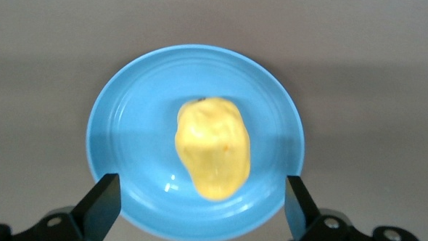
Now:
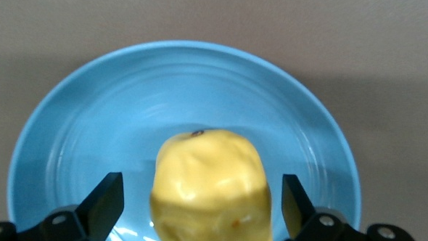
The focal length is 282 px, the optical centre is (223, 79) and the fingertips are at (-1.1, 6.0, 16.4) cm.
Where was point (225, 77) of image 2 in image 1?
[217, 65]
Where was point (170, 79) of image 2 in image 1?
[182, 67]
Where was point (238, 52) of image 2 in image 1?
[224, 50]
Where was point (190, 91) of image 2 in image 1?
[195, 75]
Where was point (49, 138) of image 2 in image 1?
[108, 108]
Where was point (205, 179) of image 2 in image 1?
[207, 124]
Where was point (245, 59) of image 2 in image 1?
[229, 54]
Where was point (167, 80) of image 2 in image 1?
[180, 68]
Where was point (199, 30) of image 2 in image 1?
[199, 36]
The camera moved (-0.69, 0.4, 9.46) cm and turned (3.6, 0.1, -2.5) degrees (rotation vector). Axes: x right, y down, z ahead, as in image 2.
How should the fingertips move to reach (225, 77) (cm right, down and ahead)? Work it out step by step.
Same point in image 1: (217, 65)
Lens distortion: small
With the camera's turn undone = (217, 65) rotated by (-3.6, -0.1, 2.5) degrees = (217, 82)
Shift in x = 217 - 225 = -8 px, too small to triangulate
Depth by eye ≈ 16.2 cm
Right of the camera = (x - centre x) · depth / focal length = (225 - 223) · 16.2 / 282 = 0.1 cm
Down from the camera = (y - centre y) · depth / focal length = (77 - 79) · 16.2 / 282 = -0.1 cm
From the fingertips = (right, down, depth) - fingertips = (0.1, -0.1, 16.2) - (-1.1, 6.0, 16.4) = (1.2, -6.1, -0.2) cm
Would closing now pinch that exact spot? no
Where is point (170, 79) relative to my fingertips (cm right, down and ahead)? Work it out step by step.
Same point in image 1: (182, 67)
Lens distortion: small
With the camera's turn undone = (182, 67) rotated by (-3.6, -0.1, 2.5) degrees = (182, 83)
Shift in x = 182 - 170 = 12 px
Pixels from centre = 182 - 223 = -41 px
Depth = (focal length · move right - pixels from centre · move ahead) / shift = (282 · (-0.69) - (-41) · 9.46) / 12 = (-194.58 - (-387.86)) / 12 = 193.28 / 12 = 16.1 cm
Right of the camera = (x - centre x) · depth / focal length = (170 - 223) · 16.1 / 282 = -3.0 cm
Down from the camera = (y - centre y) · depth / focal length = (79 - 79) · 16.1 / 282 = 0.0 cm
From the fingertips = (right, down, depth) - fingertips = (-3.0, 0.0, 16.1) - (-1.1, 6.0, 16.4) = (-1.9, -6.0, -0.3) cm
Would closing now pinch that exact spot? no
